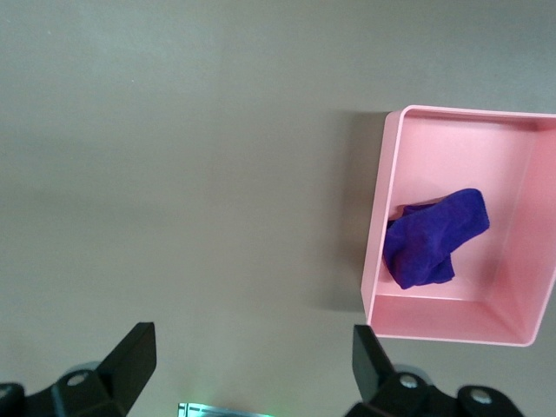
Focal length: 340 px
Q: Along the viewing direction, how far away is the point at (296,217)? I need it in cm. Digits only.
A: 53.6
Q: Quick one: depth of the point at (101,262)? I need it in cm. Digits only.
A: 57.3
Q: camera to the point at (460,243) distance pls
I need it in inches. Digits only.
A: 20.4
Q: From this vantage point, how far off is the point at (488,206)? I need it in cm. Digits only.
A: 52.0
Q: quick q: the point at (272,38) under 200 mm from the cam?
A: no
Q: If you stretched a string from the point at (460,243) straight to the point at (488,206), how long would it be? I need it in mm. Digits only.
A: 73
